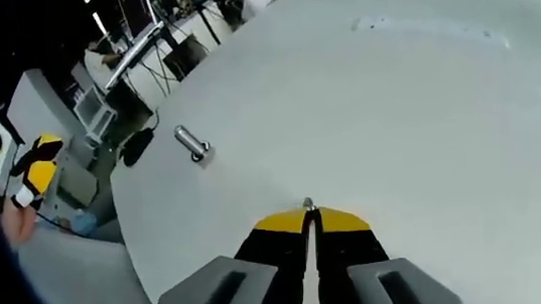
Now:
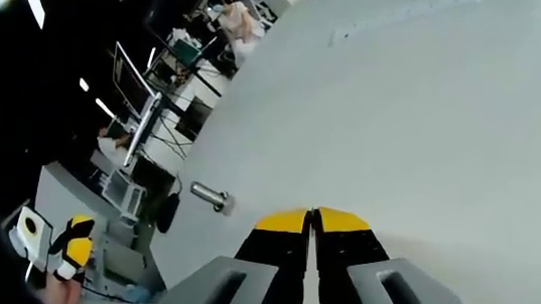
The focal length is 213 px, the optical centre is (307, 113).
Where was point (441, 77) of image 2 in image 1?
[453, 101]
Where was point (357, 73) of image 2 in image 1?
[373, 67]
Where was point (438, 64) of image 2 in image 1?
[453, 89]
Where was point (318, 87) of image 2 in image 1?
[330, 65]
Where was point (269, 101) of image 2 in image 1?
[274, 62]
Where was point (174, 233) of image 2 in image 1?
[141, 170]
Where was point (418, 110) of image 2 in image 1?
[424, 124]
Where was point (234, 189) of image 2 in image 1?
[215, 140]
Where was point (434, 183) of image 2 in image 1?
[422, 196]
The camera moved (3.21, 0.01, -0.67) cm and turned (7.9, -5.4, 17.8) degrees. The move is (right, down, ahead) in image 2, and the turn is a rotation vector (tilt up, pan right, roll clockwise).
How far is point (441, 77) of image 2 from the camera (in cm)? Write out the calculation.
Match in image 1: (453, 101)
Lens distortion: too large to triangulate
Estimated depth ≈ 20.1 cm
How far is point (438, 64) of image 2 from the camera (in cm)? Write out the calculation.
Match in image 1: (453, 89)
Lens distortion: too large to triangulate
Estimated depth ≈ 21.3 cm
